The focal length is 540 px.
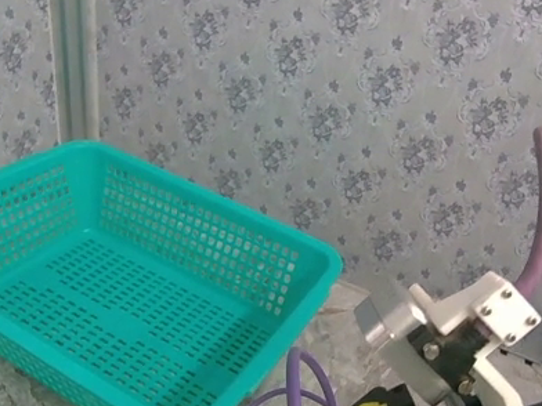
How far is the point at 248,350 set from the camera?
0.540m

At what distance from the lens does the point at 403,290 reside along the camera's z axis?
21.2 cm

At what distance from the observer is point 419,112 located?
0.601m

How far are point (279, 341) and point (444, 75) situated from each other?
1.104ft

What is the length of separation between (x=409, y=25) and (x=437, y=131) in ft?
0.383

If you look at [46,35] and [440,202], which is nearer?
[440,202]

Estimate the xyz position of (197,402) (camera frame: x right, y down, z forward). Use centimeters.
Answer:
(-6.7, 18.0, 47.9)

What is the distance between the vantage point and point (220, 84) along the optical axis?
0.695 m

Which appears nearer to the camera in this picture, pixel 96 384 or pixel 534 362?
pixel 96 384

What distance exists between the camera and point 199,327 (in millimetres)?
558

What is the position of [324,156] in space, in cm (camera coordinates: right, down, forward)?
(6.6, -5.6, 67.5)

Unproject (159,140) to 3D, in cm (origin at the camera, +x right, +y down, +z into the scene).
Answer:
(-15.6, -8.7, 77.3)

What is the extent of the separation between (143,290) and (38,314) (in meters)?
0.107

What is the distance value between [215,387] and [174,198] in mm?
213

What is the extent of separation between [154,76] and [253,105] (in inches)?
5.81

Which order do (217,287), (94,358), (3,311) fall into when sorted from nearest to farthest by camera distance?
1. (94,358)
2. (3,311)
3. (217,287)

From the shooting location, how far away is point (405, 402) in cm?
25.2

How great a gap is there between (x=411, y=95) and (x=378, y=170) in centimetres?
9.8

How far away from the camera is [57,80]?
75.9 centimetres

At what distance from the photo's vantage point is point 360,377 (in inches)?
21.08

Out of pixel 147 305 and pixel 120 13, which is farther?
pixel 120 13

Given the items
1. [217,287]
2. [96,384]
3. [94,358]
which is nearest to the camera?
[96,384]

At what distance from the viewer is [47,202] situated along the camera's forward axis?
610mm
